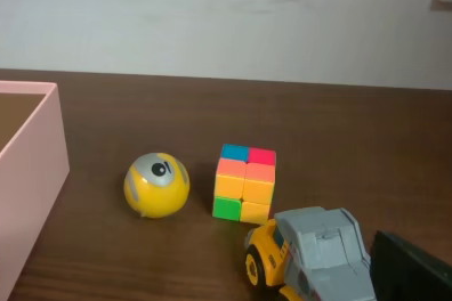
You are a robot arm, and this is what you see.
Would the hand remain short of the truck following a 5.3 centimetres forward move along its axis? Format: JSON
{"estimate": true}
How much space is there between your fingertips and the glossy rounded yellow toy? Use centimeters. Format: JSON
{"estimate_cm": 21.2}
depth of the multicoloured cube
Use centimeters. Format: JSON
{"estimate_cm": 32.7}
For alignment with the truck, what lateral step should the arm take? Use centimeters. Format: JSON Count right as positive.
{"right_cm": 8.0}
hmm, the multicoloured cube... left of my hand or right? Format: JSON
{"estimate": "right"}
